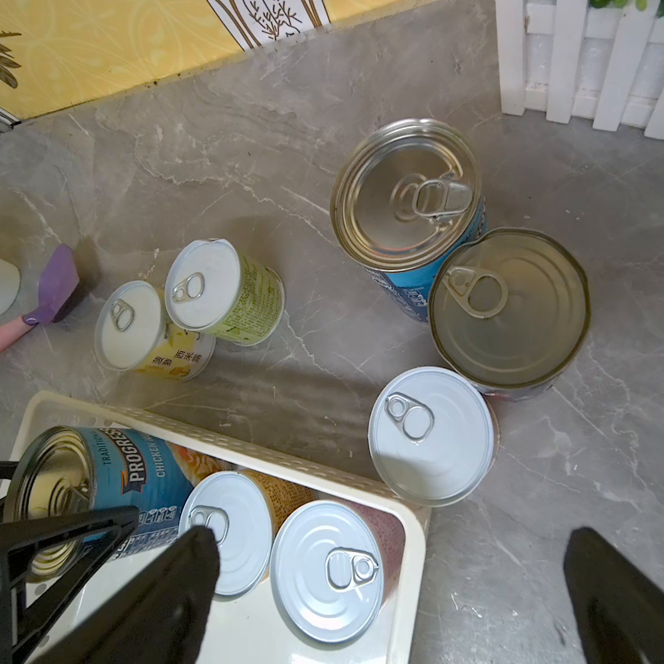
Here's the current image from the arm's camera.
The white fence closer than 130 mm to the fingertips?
no
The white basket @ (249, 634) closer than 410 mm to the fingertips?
yes
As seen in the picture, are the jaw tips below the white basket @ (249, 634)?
no
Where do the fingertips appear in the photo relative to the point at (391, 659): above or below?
above
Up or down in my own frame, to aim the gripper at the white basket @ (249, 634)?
down
